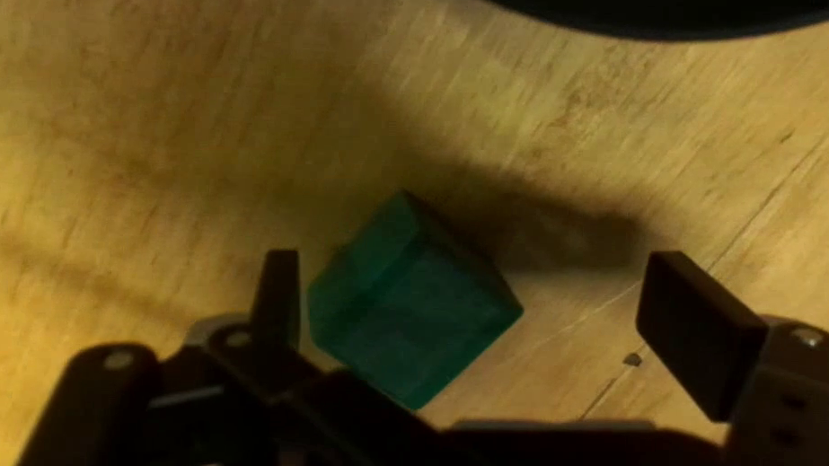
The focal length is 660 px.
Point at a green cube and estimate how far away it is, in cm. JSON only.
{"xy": [416, 315], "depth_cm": 14.7}
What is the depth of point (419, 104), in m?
0.161
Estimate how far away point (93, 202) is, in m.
0.165
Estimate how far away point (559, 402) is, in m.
0.197
